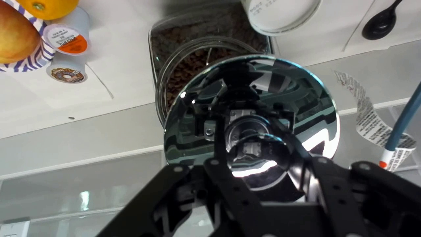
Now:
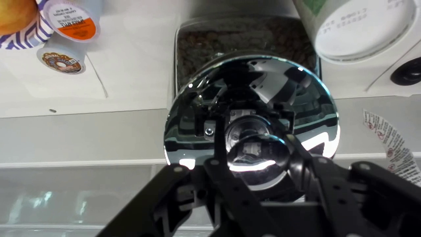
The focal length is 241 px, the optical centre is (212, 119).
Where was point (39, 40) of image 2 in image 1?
[46, 60]
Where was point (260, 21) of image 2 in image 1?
[214, 11]
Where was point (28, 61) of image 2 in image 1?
[41, 78]
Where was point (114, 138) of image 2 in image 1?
[126, 132]
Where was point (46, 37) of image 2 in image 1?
[51, 56]
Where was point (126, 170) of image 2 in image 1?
[140, 158]
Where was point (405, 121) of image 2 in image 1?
[385, 73]
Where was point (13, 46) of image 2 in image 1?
[27, 68]
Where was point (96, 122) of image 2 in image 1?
[109, 121]
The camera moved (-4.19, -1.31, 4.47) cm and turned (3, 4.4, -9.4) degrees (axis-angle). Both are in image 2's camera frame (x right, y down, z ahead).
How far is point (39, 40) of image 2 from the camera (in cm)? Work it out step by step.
Same point in image 1: (46, 60)
Lens distortion: small
With the camera's turn undone = (46, 60) rotated by (-3, -4.4, 9.4) degrees = (32, 41)
Shift in x = 32 - 39 = -7 px, too small to triangulate
Depth by eye ≈ 27.0 cm
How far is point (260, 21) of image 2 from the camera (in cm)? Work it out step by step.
Same point in image 1: (214, 11)
Lens distortion: small
With the camera's turn undone = (214, 11) rotated by (-3, -4.4, 9.4) degrees = (212, 26)
Shift in x = 212 - 260 = -48 px
Pixels from centre = 212 - 212 = 0 px
Depth = (focal length * move right - pixels from centre * move ahead) / shift = (241 * (-4.19) - 0 * 4.47) / (-48) = (-1009.79 - 0) / (-48) = -1009.79 / (-48) = 21.0 cm
